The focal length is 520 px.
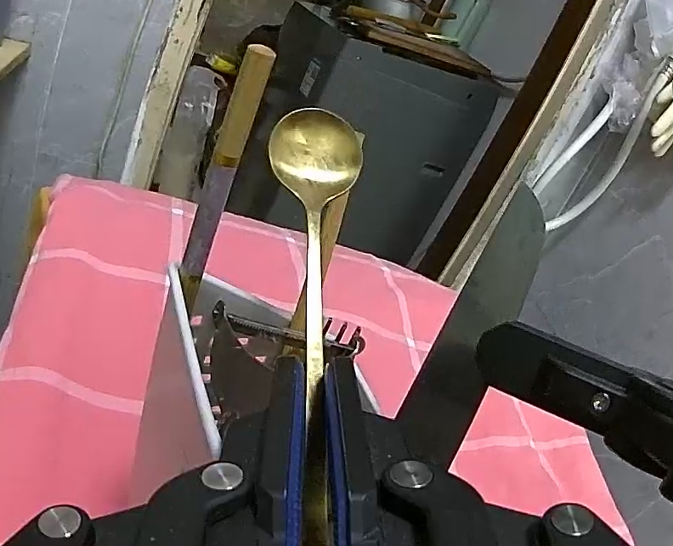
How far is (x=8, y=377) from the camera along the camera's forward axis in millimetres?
241

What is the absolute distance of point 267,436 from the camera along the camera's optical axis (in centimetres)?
9.2

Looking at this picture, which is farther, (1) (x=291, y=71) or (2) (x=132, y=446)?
(1) (x=291, y=71)

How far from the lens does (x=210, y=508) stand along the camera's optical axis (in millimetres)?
74

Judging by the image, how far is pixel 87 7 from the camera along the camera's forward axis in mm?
637

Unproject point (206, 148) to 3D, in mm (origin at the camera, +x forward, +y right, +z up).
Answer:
(1796, -462, 444)

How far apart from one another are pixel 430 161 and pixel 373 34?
15.04 inches

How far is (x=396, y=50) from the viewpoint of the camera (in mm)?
1213

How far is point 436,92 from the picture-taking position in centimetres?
126.5

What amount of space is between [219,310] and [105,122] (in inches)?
28.77

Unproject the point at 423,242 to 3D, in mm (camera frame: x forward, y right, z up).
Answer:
(1549, 260, 90)

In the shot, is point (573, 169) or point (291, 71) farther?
point (291, 71)

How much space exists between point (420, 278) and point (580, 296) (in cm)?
58.5

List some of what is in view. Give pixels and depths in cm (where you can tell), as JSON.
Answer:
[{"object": "gold spoon", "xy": [316, 167], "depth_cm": 15.0}, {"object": "wood-handled knife", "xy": [235, 150]}, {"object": "pink checked tablecloth", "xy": [82, 312], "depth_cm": 30.1}, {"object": "white utensil holder", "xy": [172, 397], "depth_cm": 14.5}]

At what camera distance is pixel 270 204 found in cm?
137.5

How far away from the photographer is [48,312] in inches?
11.22

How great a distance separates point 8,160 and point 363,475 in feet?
2.908

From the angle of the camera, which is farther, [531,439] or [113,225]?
[531,439]
